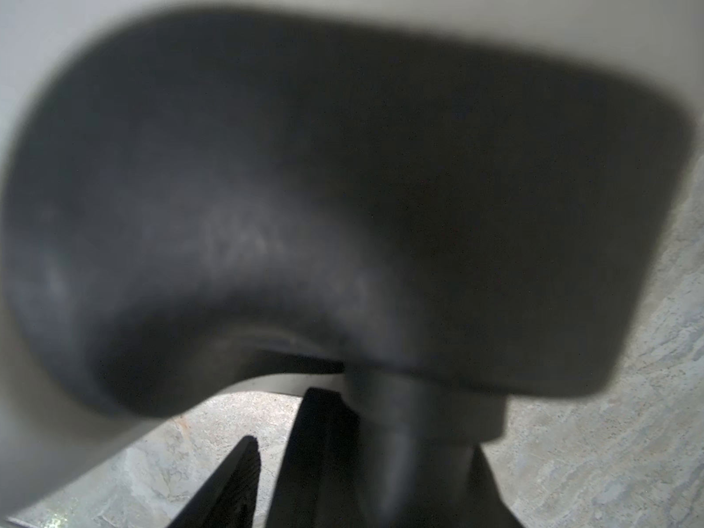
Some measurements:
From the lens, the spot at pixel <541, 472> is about 246 mm away.
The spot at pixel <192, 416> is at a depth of 244 mm.
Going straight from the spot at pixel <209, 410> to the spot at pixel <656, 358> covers 374 mm.
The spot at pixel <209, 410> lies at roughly 244 mm from the camera.
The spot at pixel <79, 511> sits 244 mm from the camera.
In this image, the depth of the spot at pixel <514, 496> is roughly 245 mm.
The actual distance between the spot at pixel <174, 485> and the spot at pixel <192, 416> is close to 63 mm.
